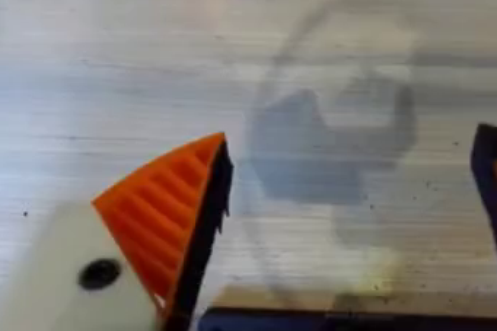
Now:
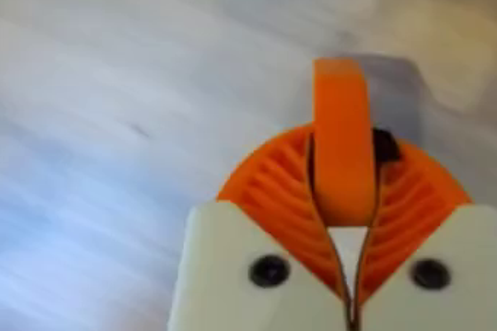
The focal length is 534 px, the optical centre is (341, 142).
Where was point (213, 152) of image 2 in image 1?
[63, 23]
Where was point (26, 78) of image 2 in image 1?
out of view
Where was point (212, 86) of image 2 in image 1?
out of view
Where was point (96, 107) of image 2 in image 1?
out of view
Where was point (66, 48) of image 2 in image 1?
out of view
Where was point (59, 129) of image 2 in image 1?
out of view
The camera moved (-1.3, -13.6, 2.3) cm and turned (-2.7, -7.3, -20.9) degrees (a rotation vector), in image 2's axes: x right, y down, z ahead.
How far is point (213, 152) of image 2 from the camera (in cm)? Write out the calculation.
In image 1: (63, 23)
Lens distortion: small
Corrected for the turn = (63, 23) rotated by (2.7, 7.3, 20.9) degrees = (201, -73)
Disparity in y = -73 − 152 = -225 px
Pixels from centre = -73 − 142 = -215 px
Depth = (focal length × move down − pixels from centre × move ahead) / disparity = (534 × (-13.6) − (-215) × 2.3) / (-225) = (-7262.4 − (-494.5)) / (-225) = -6767.9 / (-225) = 30.1 cm
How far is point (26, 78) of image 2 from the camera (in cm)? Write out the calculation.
In image 1: out of view, so can't triangulate
Depth ≈ 31.4 cm
